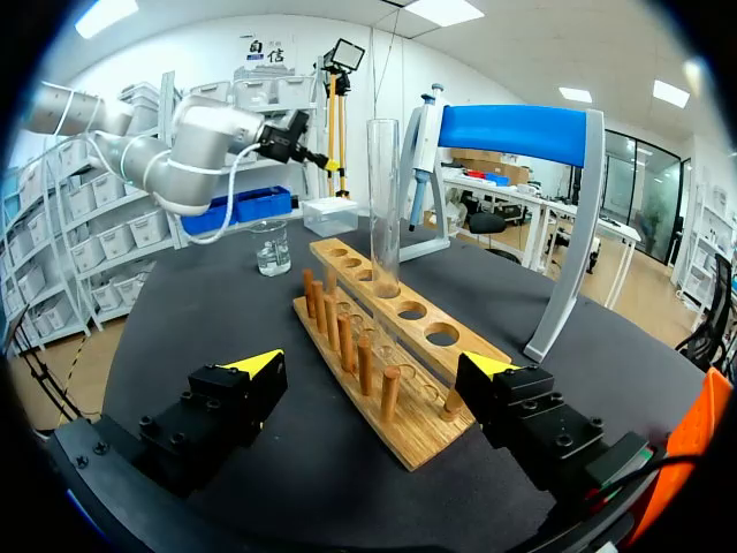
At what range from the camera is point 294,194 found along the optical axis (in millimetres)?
2195

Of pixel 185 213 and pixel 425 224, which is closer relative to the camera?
pixel 185 213

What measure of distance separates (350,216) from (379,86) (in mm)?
2513

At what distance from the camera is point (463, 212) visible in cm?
293.8

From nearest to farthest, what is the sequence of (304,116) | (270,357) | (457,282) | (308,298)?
(270,357), (308,298), (457,282), (304,116)

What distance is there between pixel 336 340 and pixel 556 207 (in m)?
1.722

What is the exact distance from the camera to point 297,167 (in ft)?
6.932

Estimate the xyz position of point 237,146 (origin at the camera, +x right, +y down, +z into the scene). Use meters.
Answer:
(-0.255, -0.230, 0.363)

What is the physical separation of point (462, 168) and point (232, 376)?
2.425 metres

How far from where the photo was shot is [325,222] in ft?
1.776

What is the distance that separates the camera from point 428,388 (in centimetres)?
18.2

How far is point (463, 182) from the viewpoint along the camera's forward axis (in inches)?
70.66

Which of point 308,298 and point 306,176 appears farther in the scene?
point 306,176

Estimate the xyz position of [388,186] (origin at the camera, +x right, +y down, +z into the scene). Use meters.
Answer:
(0.010, -0.054, 0.152)

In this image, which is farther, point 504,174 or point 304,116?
point 504,174

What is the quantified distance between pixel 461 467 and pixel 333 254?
0.779 ft

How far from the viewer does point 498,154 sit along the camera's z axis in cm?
319.8

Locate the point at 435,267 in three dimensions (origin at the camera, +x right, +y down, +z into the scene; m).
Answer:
(0.107, -0.003, 0.406)

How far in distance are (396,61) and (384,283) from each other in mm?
3196

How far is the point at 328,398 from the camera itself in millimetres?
189

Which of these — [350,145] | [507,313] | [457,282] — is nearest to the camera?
[507,313]

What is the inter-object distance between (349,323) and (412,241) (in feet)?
1.206

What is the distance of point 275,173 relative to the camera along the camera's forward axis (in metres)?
2.026
